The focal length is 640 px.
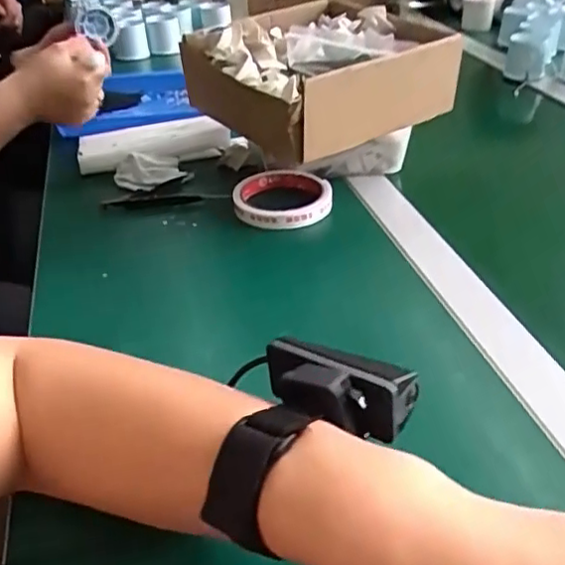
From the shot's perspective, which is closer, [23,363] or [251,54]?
[23,363]

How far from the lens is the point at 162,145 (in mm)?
684

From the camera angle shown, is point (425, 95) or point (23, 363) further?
point (425, 95)

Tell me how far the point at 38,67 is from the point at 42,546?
522 mm

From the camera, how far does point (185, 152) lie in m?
0.679

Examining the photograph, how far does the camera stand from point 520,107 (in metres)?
0.930

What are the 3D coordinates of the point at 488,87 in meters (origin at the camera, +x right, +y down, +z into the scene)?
(0.423, -0.400, 1.318)

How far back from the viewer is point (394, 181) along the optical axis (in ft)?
2.215

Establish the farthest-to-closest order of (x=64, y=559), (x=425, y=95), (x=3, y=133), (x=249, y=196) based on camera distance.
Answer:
(x=3, y=133)
(x=249, y=196)
(x=425, y=95)
(x=64, y=559)

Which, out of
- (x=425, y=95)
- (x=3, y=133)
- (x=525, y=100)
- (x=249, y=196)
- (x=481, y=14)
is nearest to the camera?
(x=425, y=95)

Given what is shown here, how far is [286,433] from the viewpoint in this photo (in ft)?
0.825

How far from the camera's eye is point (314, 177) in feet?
2.055

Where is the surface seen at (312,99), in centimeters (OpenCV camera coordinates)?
(2.3, -14.1, 49.4)

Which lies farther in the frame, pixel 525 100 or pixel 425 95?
pixel 525 100

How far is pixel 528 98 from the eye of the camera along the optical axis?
36.46 inches

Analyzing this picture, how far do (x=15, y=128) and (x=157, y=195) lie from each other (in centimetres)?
22.3

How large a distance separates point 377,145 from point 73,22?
1.533 ft

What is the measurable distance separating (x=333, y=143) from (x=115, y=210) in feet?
0.711

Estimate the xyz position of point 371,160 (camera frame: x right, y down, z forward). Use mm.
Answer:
(89, -121, 633)

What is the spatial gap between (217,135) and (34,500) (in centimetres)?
44.6

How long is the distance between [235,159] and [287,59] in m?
0.137

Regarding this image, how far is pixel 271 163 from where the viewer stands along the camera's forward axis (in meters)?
0.637

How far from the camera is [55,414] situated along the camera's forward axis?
32.3 cm
